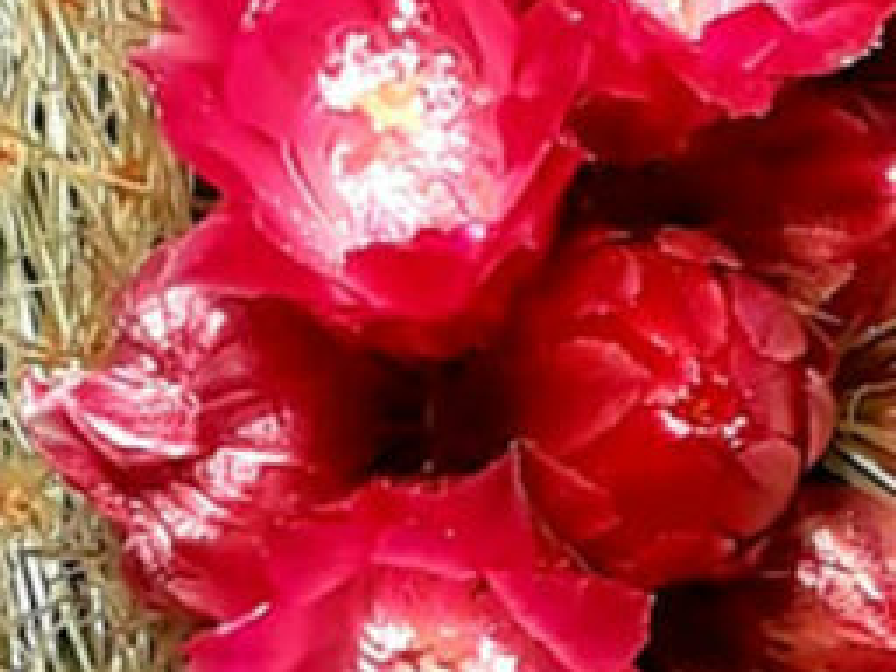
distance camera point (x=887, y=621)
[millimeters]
Roughly 198 millimeters.

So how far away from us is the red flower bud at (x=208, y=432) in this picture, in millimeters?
Roughly 195 millimeters.

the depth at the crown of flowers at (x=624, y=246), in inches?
Roughly 7.7 inches.

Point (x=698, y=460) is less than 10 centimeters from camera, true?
No.

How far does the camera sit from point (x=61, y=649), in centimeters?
Roughly 20.2 centimeters.

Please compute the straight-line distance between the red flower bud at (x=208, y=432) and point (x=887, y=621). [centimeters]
Roughly 2.6 centimeters.

